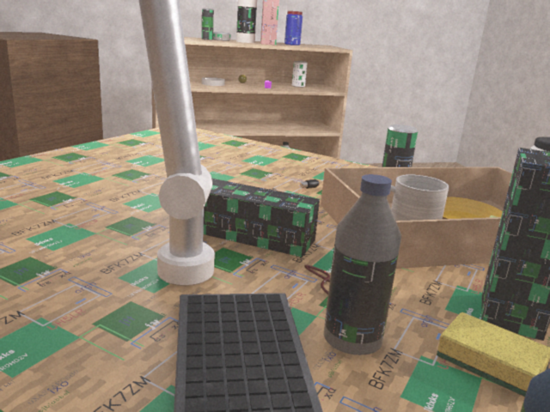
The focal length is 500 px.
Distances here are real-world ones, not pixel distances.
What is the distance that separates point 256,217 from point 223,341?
263 mm

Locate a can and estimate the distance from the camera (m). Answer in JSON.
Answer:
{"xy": [400, 146], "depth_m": 1.095}

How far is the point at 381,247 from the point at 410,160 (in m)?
0.662

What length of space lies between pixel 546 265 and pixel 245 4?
199.9cm

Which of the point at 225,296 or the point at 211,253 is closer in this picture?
the point at 225,296

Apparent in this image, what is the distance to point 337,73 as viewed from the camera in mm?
2499

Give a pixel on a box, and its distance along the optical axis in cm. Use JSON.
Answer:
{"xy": [522, 252], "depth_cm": 56.8}

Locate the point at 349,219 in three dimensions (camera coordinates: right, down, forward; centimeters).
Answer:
(7.6, 1.4, 51.2)

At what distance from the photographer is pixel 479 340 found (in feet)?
1.755

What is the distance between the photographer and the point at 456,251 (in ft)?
2.475

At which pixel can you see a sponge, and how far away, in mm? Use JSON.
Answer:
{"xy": [493, 353], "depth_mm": 515}

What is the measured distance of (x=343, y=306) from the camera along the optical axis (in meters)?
0.528

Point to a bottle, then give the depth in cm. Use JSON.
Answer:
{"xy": [363, 271], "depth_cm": 50.6}

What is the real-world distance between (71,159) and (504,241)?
917mm

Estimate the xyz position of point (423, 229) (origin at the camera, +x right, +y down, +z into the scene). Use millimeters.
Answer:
(214, 34, 724)

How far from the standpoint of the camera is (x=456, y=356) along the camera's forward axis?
53.4 cm

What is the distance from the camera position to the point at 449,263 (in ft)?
2.492

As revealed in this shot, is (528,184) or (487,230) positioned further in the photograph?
(487,230)

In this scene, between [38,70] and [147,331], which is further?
[38,70]

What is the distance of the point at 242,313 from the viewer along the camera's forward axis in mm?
570

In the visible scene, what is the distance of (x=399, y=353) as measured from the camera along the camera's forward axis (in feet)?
1.805
